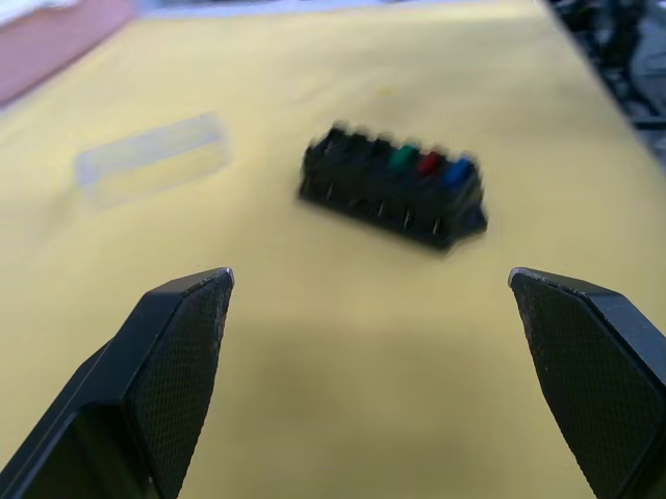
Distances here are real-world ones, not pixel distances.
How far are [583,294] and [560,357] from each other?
0.014 m

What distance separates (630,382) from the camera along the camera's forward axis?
2.41 inches

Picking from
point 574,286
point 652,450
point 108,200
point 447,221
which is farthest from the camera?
point 108,200

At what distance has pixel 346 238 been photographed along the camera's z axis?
0.215 m

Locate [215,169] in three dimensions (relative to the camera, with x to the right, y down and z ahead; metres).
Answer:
(-0.075, -0.050, 0.267)

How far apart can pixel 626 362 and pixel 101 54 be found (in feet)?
1.856

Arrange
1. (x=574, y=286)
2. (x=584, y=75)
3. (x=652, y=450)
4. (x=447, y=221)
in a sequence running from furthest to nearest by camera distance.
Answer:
(x=584, y=75) → (x=447, y=221) → (x=574, y=286) → (x=652, y=450)

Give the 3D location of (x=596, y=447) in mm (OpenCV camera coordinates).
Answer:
(45, 34, 68)

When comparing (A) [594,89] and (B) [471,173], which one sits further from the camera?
(A) [594,89]

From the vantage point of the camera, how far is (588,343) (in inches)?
2.77

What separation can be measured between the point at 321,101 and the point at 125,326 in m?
0.291

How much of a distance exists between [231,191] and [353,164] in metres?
0.084

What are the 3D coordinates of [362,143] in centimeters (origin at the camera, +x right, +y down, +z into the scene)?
(1.7, -5.5, 22.1)

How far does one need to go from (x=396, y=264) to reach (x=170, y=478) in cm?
14.9

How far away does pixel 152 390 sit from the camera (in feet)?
0.199

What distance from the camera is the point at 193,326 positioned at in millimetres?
75

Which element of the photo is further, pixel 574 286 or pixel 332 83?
pixel 332 83

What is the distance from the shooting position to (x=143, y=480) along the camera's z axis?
62 mm

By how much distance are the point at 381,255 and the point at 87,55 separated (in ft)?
1.522

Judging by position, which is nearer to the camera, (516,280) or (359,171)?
(516,280)

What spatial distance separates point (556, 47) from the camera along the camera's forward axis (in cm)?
38.1

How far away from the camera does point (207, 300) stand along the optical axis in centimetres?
8.4

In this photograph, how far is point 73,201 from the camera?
0.259 metres
